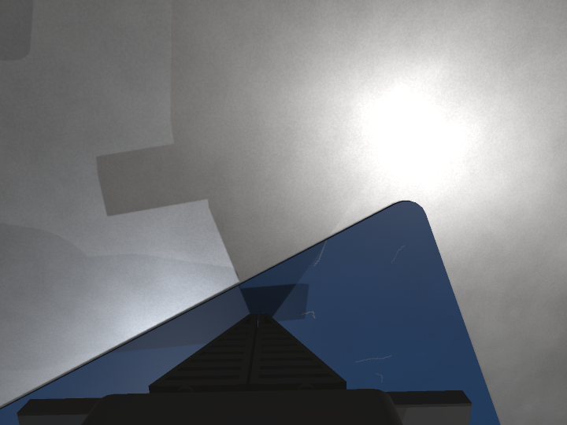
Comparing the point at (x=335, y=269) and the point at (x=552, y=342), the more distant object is the point at (x=552, y=342).
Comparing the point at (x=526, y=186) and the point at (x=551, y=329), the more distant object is the point at (x=551, y=329).
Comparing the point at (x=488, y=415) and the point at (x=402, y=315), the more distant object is the point at (x=488, y=415).
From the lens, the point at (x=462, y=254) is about 15.7 centimetres away.
